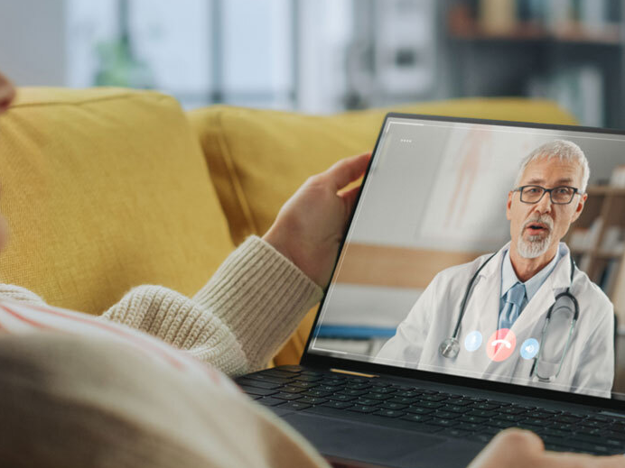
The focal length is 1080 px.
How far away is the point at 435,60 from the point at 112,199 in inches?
157

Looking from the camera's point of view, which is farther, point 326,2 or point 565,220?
point 326,2

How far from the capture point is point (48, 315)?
818 mm

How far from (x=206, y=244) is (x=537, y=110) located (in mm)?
772

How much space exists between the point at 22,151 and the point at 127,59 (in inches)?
109

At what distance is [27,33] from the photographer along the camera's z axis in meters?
3.40

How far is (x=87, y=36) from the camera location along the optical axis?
3.90 metres

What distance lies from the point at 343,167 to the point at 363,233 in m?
0.09

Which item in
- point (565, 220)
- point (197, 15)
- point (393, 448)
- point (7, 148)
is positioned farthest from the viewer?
point (197, 15)

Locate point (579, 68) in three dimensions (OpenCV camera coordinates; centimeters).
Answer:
(120, -75, 480)

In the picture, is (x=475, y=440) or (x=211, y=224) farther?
(x=211, y=224)

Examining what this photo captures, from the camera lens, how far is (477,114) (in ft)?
5.32

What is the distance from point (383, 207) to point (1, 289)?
1.21 ft

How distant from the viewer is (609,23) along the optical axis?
184 inches

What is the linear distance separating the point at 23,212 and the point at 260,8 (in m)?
3.61

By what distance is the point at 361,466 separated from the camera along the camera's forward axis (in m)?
0.71

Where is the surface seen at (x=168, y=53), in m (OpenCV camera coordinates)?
(-0.56, -0.71, 4.23)

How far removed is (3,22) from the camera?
10.9ft

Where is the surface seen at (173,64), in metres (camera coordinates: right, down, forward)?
(-0.55, -0.67, 4.25)

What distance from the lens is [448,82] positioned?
5.08 metres

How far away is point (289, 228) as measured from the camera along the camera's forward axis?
3.68 ft

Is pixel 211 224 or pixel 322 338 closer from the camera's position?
pixel 322 338

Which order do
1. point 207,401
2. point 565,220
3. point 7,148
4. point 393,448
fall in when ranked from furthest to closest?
point 7,148 → point 565,220 → point 393,448 → point 207,401
